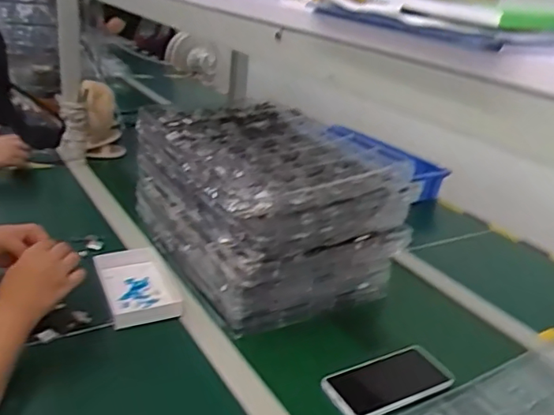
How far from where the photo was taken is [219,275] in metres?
0.79

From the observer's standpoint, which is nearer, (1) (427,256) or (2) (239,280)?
(2) (239,280)

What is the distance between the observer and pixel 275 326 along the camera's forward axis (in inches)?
31.71

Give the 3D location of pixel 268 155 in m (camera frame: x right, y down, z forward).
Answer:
(-0.013, -0.083, 0.875)

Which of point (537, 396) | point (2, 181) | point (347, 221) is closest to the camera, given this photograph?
point (537, 396)

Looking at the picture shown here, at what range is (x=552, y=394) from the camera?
0.70 meters

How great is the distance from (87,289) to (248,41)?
0.46 meters

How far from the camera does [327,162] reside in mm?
897

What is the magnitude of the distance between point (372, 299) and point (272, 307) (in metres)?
0.19

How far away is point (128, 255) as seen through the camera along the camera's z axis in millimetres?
917

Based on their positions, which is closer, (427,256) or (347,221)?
(347,221)

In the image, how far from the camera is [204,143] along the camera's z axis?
90.2 centimetres

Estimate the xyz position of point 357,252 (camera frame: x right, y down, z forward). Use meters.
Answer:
(0.122, 0.069, 0.840)

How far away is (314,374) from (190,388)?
186mm

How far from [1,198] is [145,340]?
0.54 metres

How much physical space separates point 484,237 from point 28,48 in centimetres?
126.4

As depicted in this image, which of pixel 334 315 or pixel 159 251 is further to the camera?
pixel 159 251

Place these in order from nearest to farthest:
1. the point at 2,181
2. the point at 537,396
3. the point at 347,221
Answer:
1. the point at 537,396
2. the point at 347,221
3. the point at 2,181

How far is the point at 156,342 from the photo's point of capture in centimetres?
74.9

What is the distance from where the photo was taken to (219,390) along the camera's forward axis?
0.69m

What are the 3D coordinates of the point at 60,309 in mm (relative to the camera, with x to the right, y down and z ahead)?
(-302, 142, 770)

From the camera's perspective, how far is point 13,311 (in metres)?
0.69

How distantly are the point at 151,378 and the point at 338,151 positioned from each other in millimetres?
479
